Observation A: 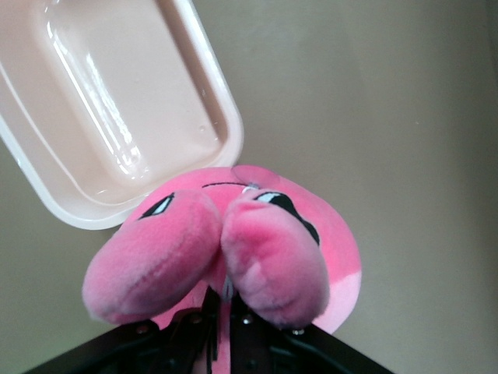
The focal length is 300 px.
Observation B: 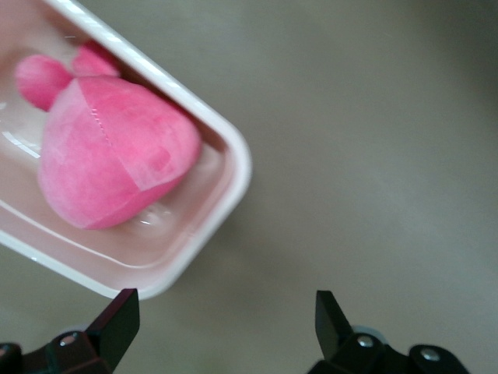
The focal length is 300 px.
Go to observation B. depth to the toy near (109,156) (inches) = 11.4
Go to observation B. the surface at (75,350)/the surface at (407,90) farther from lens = surface at (407,90)
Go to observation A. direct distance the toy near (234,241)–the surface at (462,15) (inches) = 20.2
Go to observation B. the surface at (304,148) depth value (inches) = 18.5
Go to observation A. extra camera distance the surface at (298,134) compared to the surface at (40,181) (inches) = 4.6
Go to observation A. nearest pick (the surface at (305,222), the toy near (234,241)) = toy near (234,241)
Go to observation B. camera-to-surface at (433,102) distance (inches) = 18.7
